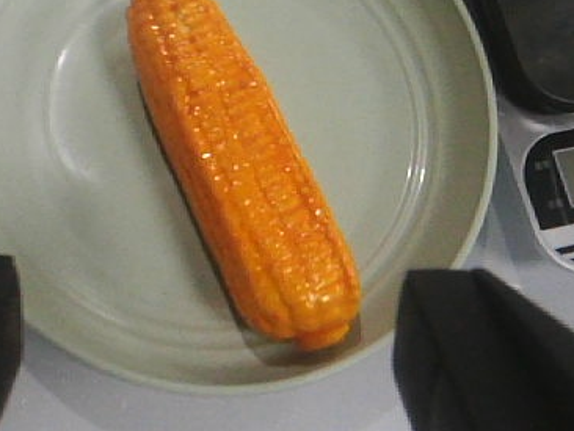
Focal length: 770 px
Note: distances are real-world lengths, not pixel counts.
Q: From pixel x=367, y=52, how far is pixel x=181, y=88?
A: 0.089 m
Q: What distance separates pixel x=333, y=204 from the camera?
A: 0.284 m
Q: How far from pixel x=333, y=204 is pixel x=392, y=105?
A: 0.047 m
